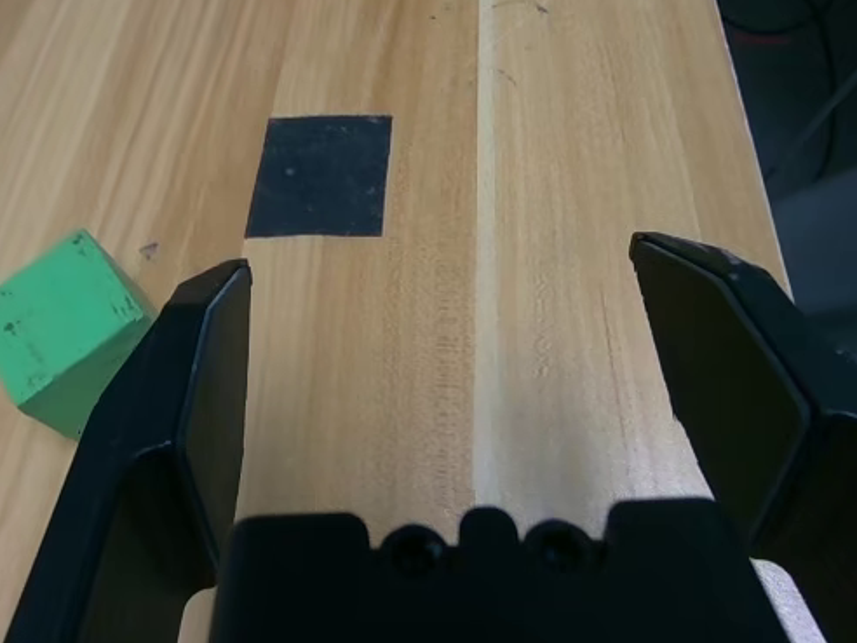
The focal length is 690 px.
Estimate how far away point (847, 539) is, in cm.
7.4
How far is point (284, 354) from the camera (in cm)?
22.7
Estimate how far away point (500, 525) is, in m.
0.06
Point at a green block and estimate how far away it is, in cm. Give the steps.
Location: (63, 324)
Edge pixels: (6, 386), (132, 285)
Size in the image = √((132 - 6)² + (386 - 285)²) = 161 px
Actual size ≈ 4.4 cm
Depth = focal length × actual size / size in the image = 690 × 4.4 / 161 = 18.9 cm
